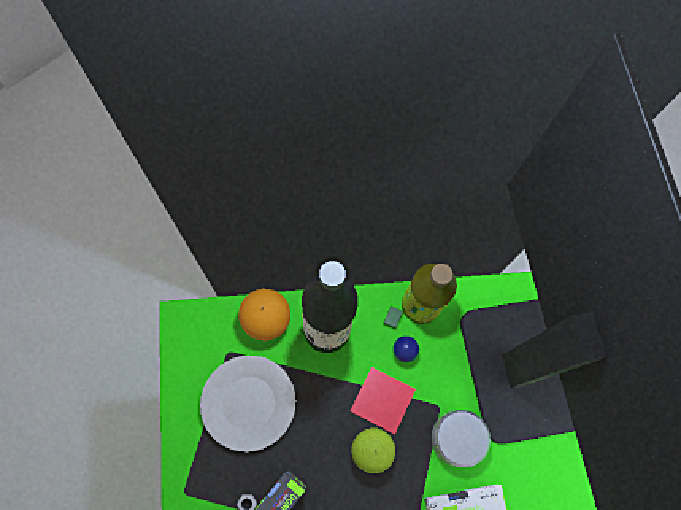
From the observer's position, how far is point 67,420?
1.646 metres

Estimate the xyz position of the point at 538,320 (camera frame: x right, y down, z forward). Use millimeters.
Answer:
(331, 109, 953)

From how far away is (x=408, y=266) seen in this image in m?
1.589

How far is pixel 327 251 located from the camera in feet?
4.651

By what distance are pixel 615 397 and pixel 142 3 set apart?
0.685 meters

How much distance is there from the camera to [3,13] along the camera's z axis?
1804 mm

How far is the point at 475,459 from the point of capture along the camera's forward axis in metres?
0.848

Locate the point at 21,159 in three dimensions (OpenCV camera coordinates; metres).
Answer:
(-1.052, -0.312, 1.922)

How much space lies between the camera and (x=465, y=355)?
938 millimetres

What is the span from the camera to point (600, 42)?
0.771 metres

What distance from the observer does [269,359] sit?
90.7cm

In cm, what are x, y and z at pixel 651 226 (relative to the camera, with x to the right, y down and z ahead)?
(29.9, -2.7, 55.6)

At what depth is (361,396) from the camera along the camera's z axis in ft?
2.969
